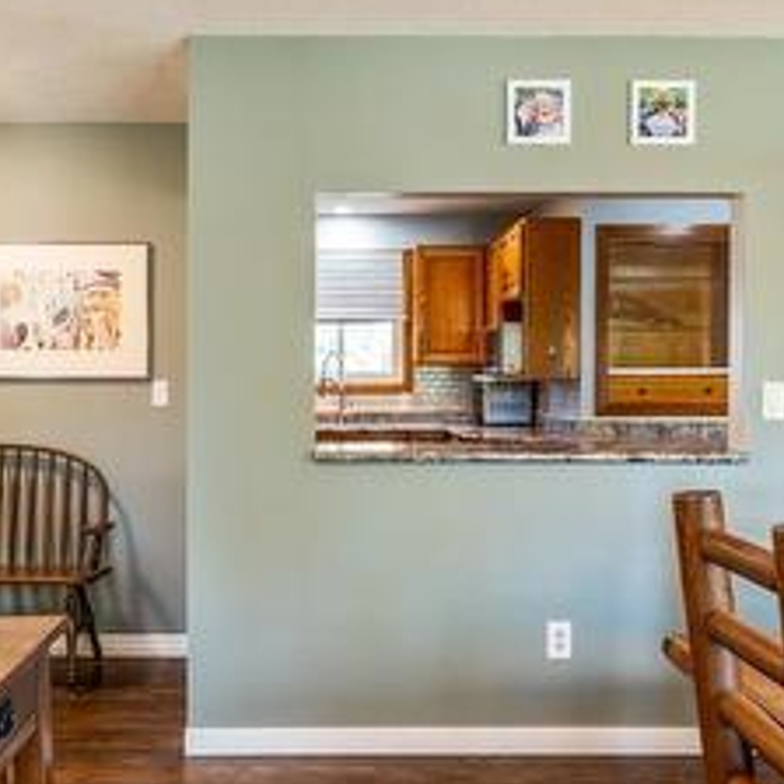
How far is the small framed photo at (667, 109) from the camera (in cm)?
292.2
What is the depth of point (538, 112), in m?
2.922
